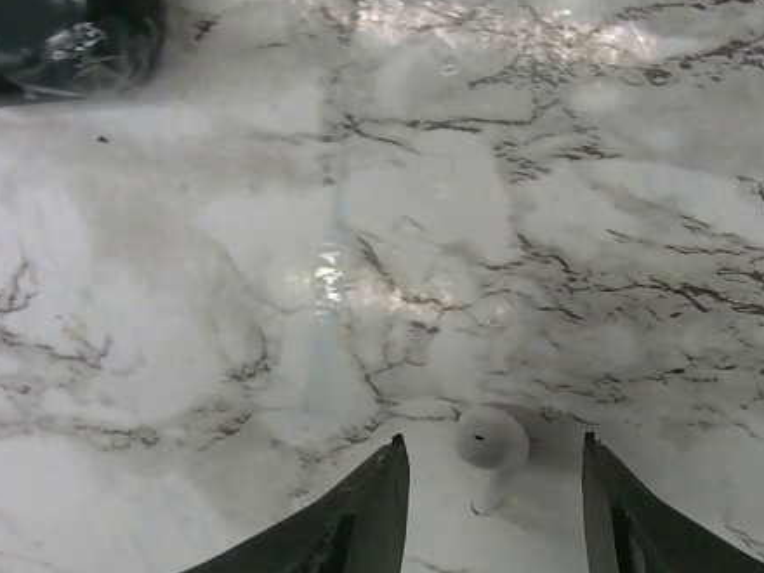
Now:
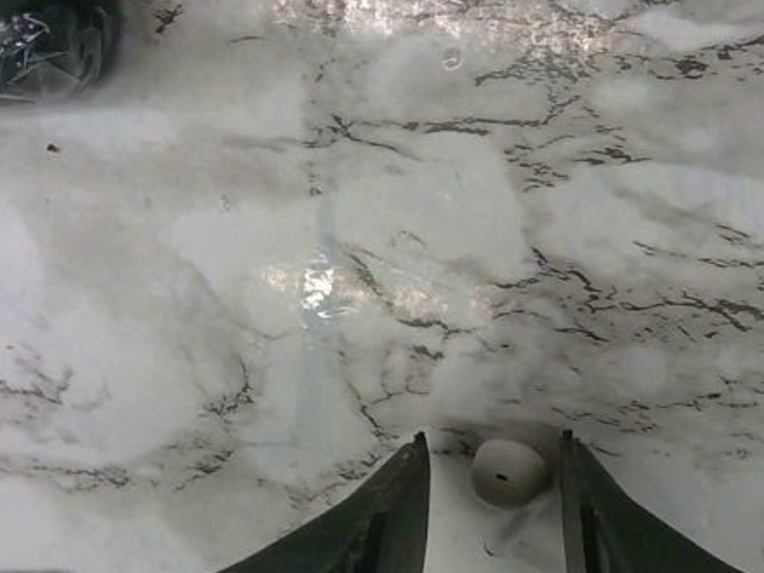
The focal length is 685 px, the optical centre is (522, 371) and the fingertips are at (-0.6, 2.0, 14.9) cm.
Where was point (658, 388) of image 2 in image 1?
[629, 362]
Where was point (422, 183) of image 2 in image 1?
[422, 174]
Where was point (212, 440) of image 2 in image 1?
[233, 404]
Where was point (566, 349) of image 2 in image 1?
[547, 326]
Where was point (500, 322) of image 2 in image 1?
[489, 300]
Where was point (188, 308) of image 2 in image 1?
[215, 284]
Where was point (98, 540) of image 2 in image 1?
[128, 496]
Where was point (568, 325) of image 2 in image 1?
[549, 304]
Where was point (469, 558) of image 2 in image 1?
[458, 518]
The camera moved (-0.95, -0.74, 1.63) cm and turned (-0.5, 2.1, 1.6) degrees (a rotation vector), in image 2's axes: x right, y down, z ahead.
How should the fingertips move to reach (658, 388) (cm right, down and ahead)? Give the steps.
Same point in image 1: (629, 362)
Lens distortion: small
Without the rotation = (629, 362) rotated by (0.5, -2.1, -1.6) degrees = (603, 353)
Parallax in x = 603 − 658 = -55 px
Pixels from centre = 603 − 522 = 81 px
Depth = (focal length × move right − pixels from centre × move ahead) ÷ parallax = (685 × (-0.95) − 81 × 1.63) ÷ (-55) = (-650.75 − 132.03) ÷ (-55) = -782.78 ÷ (-55) = 14.2 cm
Right of the camera = (x − centre x) × depth ÷ focal length = (658 − 522) × 14.2 ÷ 685 = 2.8 cm
Down from the camera = (y − centre y) × depth ÷ focal length = (388 − 371) × 14.2 ÷ 685 = 0.4 cm
Offset = (right, down, depth) − fingertips = (2.8, 0.4, 14.2) − (-0.6, 2.0, 14.9) = (3.4, -1.6, -0.7) cm
Between the fingers? maybe
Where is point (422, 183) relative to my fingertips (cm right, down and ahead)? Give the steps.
Same point in image 1: (422, 174)
Lens distortion: small
Without the rotation = (422, 174) rotated by (0.5, -2.1, -1.6) degrees = (390, 170)
Parallax in x = 390 − 422 = -32 px
Pixels from centre = 390 − 522 = -132 px
Depth = (focal length × move right − pixels from centre × move ahead) ÷ parallax = (685 × (-0.95) − (-132) × 1.63) ÷ (-32) = (-650.75 − (-215.16)) ÷ (-32) = -435.59 ÷ (-32) = 13.6 cm
Right of the camera = (x − centre x) × depth ÷ focal length = (422 − 522) × 13.6 ÷ 685 = -2.0 cm
Down from the camera = (y − centre y) × depth ÷ focal length = (183 − 371) × 13.6 ÷ 685 = -3.7 cm
Offset = (right, down, depth) − fingertips = (-2.0, -3.7, 13.6) − (-0.6, 2.0, 14.9) = (-1.4, -5.7, -1.3) cm
Between the fingers? no
